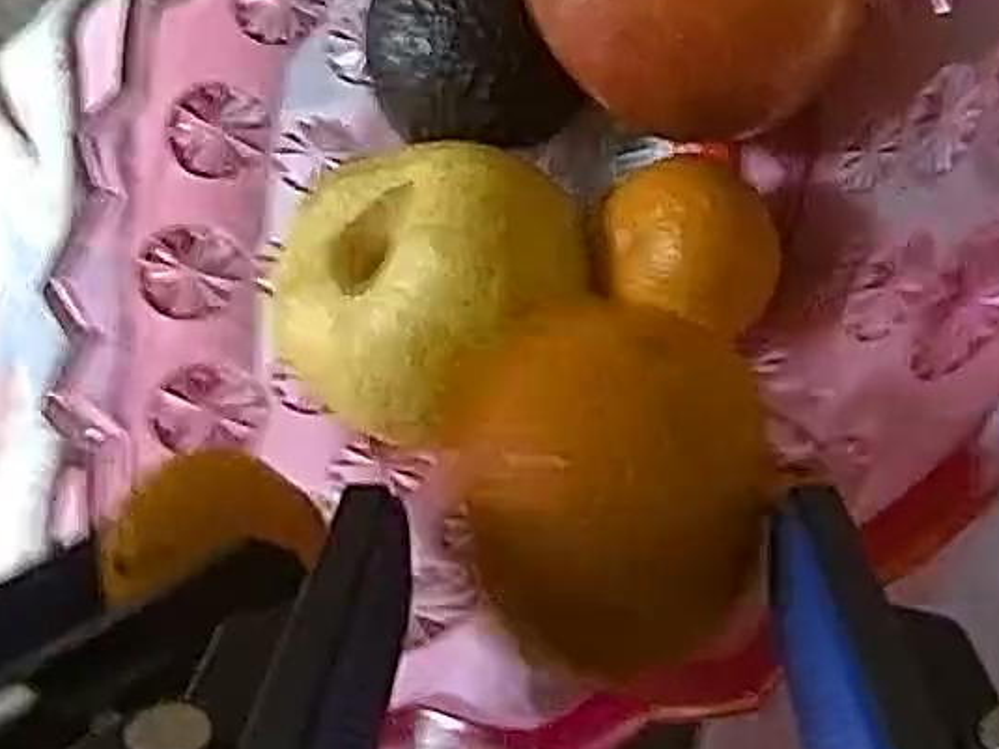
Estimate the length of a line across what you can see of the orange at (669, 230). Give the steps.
Real span ~ 3.9 cm
Edge pixels: (599, 205), (778, 270)
Span in pixels = sqrt((778 - 599)**2 + (270 - 205)**2) = 190 px
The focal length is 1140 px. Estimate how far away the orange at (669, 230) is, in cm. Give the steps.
Distance = focal length * real span / span in pixels = 1140 * 3.9 / 190 = 23.4 cm
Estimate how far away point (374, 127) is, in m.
0.316
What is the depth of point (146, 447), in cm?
25.8
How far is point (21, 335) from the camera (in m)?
0.656
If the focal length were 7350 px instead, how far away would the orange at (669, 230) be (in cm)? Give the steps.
Distance = focal length * real span / span in pixels = 7350 * 3.9 / 190 = 150.9 cm
